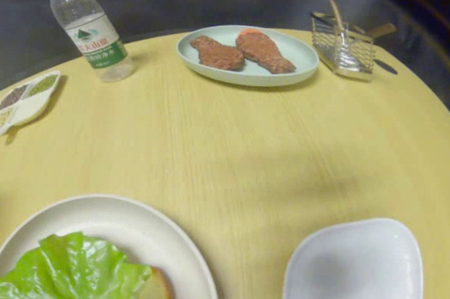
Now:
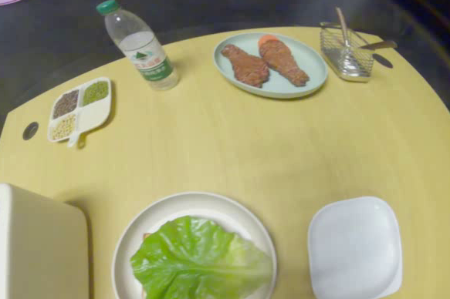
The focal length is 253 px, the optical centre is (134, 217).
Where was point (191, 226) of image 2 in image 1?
[82, 249]
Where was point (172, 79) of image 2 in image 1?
[125, 70]
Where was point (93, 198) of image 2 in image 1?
[0, 199]
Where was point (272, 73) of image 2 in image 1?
[248, 63]
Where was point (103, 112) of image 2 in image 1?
[38, 104]
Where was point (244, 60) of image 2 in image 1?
[215, 49]
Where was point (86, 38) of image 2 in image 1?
[57, 34]
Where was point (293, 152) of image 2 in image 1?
[267, 150]
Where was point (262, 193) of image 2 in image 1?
[211, 204]
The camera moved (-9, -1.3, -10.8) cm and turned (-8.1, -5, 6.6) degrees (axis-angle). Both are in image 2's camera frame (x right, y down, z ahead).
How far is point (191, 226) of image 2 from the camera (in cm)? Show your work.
Same point in image 1: (82, 249)
Lens distortion: small
With the camera's turn undone = (82, 249) rotated by (8.1, 5, -6.6) degrees = (107, 217)
Shift in x = 107 − 191 = -84 px
Pixels from centre = 107 − 134 = -27 px
Depth = (focal length × move right − pixels from centre × move ahead) / shift = (253 × (-9) − (-27) × (-10.8)) / (-84) = (-2277 − 291.6) / (-84) = -2568.6 / (-84) = 30.6 cm
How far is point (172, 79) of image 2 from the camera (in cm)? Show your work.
Same point in image 1: (125, 70)
Lens distortion: too large to triangulate
Estimated depth ≈ 39.0 cm
